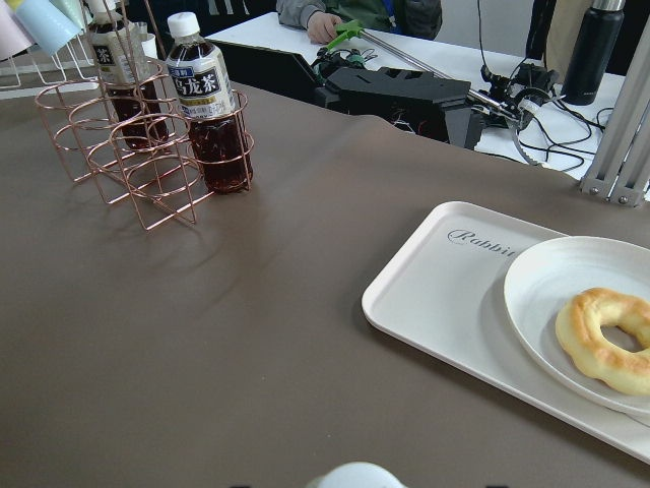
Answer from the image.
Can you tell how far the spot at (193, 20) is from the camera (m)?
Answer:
It's roughly 0.492 m from the lens.
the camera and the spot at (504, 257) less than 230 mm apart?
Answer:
No.
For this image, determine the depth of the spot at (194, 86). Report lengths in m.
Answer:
0.511 m from the camera.
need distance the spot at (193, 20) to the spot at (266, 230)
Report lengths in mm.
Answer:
Estimated: 238 mm.
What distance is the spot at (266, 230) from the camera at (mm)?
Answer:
561 mm from the camera.
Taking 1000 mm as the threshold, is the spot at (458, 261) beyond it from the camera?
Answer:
No.
